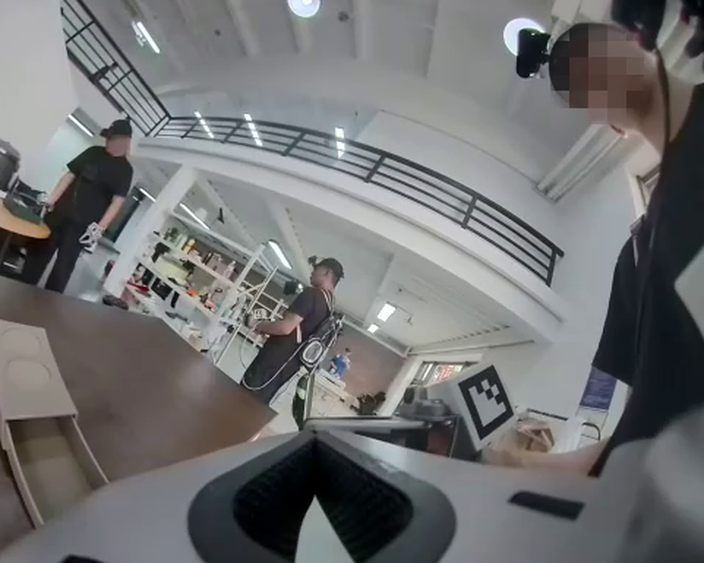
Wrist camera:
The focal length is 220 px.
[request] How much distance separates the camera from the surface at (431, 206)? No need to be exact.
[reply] I'd say 268 cm.
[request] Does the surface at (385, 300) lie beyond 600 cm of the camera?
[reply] no
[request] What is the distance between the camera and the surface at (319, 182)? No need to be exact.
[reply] I'd say 241 cm.
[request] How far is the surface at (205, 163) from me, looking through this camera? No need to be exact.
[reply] Around 269 cm.
